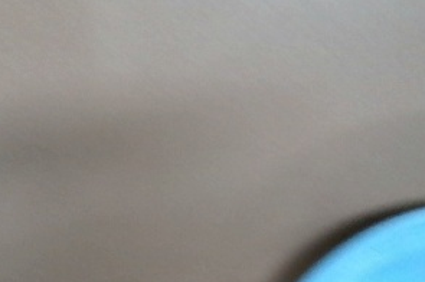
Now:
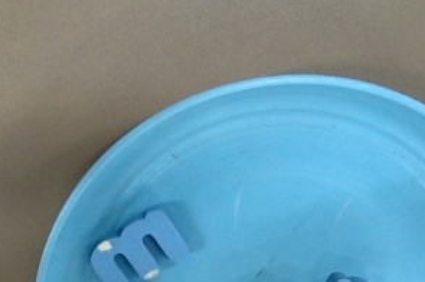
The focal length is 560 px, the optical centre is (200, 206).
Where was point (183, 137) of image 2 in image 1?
[392, 239]
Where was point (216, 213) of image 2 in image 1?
out of view
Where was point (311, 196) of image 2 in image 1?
out of view
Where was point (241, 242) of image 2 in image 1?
out of view
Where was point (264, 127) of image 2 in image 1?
out of view
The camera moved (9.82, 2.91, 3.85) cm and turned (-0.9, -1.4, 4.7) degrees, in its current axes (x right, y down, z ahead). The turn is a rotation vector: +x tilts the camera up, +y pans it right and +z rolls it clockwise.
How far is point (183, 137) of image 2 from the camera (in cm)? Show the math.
In image 1: (392, 239)
Lens distortion: small
Corrected for the turn = (392, 239) rotated by (0.9, 1.4, -4.7) degrees = (409, 214)
Parallax in x = 409 - 183 = 226 px
Pixels from centre = 409 - 200 = 209 px
Depth = (focal length × move right - pixels from centre × move ahead) / parallax = (560 × 9.82 - 209 × 3.85) / 226 = (5499.2 - 804.65) / 226 = 4694.55 / 226 = 20.8 cm
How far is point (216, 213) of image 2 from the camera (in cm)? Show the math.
In image 1: out of view, so can't triangulate
Depth ≈ 22.4 cm
